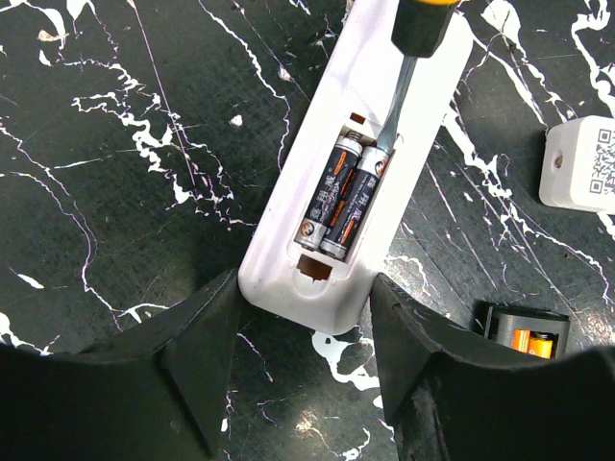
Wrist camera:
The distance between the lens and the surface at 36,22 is 14.0 centimetres.
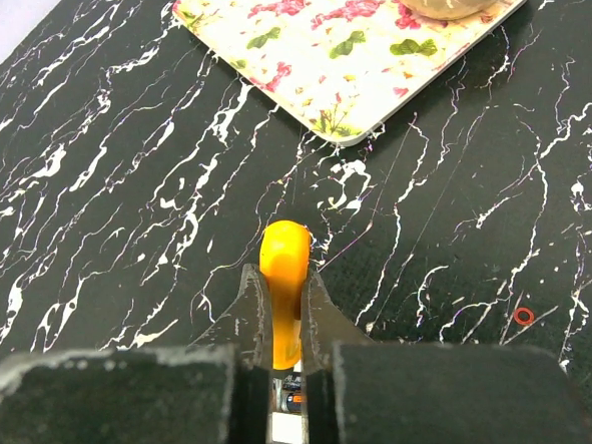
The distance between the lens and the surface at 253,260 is 27.0 centimetres.
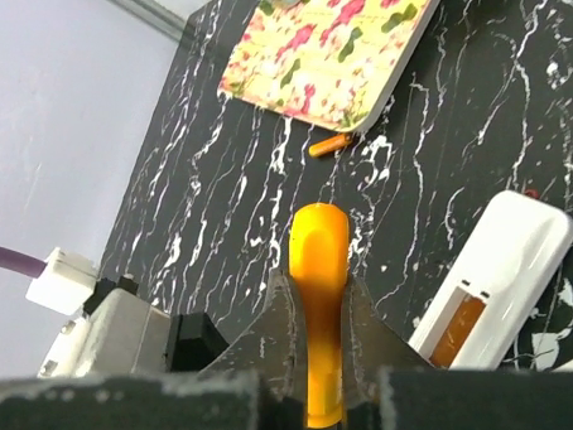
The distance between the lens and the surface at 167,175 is 68.9 centimetres.
